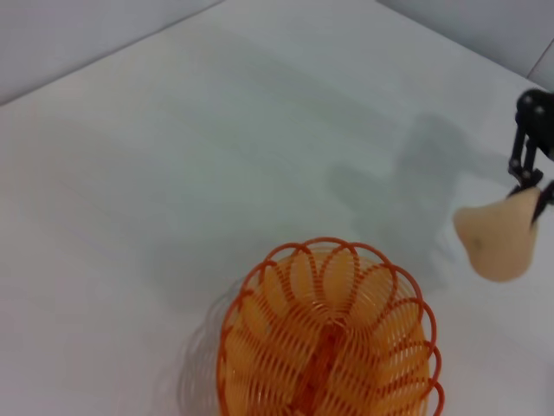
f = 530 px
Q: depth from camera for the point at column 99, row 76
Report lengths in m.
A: roughly 0.504 m
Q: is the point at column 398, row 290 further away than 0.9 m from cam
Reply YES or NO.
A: NO
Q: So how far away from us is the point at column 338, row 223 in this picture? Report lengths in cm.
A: roughly 46.2 cm
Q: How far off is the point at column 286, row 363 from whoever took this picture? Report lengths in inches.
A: roughly 13.0 in
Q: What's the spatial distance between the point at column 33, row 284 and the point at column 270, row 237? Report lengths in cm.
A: roughly 17.7 cm
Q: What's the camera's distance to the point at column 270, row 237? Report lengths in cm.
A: roughly 42.9 cm
